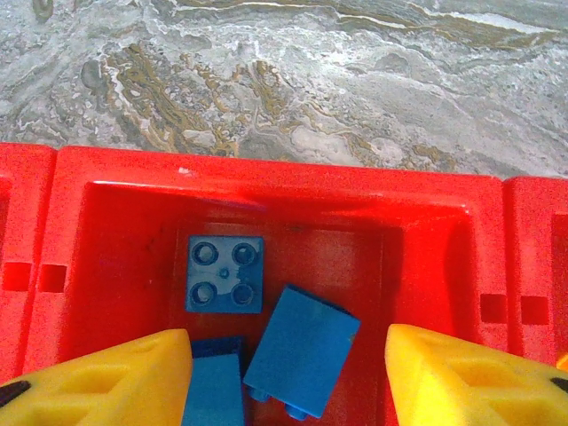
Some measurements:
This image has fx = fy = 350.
### If a sheet were pulled sideways across the picture so it covered the blue brick @ (214, 403) before the blue lego @ (300, 355), which side would it come from, right or left?
left

### With x growing to the right, is centre_x minus the red tray @ (397, 246)'s x greater than zero?
no

### Rotating the image by a full turn, which half holds the red tray @ (397, 246), left or right?
right

### To drag the blue lego @ (300, 355) away from the blue brick @ (214, 403), should I pull it rightward in the picture?
yes

